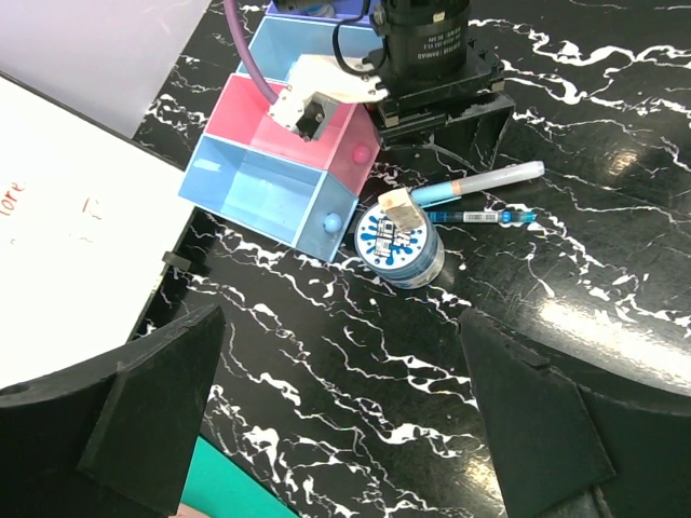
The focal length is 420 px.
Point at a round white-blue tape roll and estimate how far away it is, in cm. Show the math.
Pixel: (406, 259)
Endpoints: (355, 237), (442, 259)
Apparent span = √((442 - 355)² + (259 - 237)²) = 90 px
Physical span ≈ 7.8 cm
Distance from the camera = focal length · physical span / apparent span = 420 · 7.8 / 90 = 36.4 cm
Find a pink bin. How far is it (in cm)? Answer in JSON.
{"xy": [343, 151], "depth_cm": 38.6}
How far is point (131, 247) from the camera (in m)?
0.470
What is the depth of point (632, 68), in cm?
37.2
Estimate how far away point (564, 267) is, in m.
0.353
